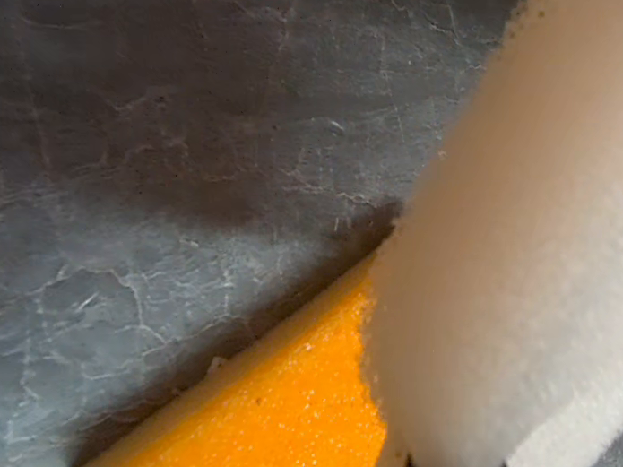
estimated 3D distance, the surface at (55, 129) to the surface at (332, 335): 3.6 inches
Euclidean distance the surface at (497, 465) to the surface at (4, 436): 5.3 inches
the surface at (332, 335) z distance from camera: 7.6 inches
